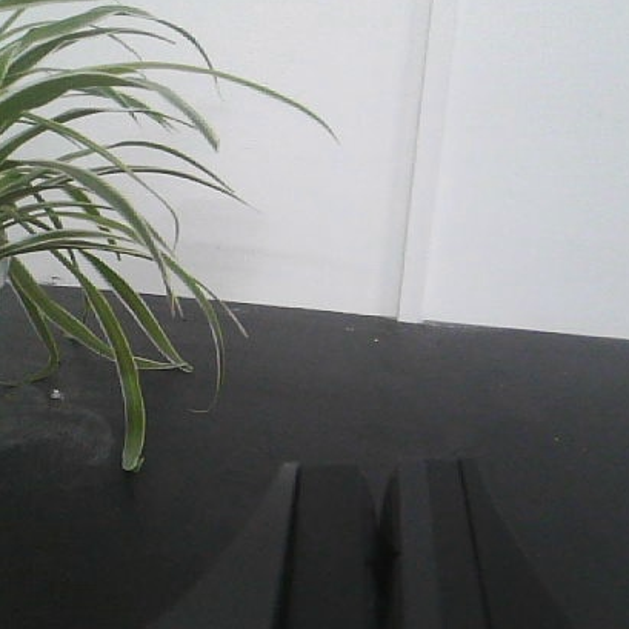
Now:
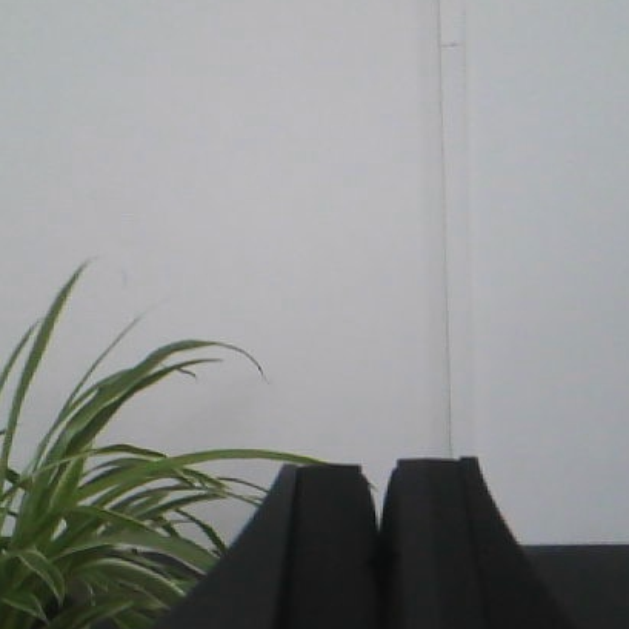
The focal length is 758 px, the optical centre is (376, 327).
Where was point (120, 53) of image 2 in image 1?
out of view
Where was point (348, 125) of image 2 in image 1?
out of view
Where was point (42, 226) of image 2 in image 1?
out of view
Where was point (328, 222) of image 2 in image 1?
out of view
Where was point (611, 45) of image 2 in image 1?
out of view
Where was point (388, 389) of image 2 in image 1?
[351, 139]
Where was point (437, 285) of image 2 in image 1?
[420, 25]
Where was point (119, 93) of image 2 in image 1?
out of view
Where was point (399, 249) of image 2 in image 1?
out of view
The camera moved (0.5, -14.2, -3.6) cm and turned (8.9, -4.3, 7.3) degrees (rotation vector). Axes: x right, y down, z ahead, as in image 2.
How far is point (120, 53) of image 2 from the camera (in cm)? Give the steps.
In image 1: out of view, so can't triangulate
Depth by eye: about 81.1 cm
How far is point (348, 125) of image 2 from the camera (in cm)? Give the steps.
In image 1: out of view, so can't triangulate
Depth by eye: about 81.2 cm
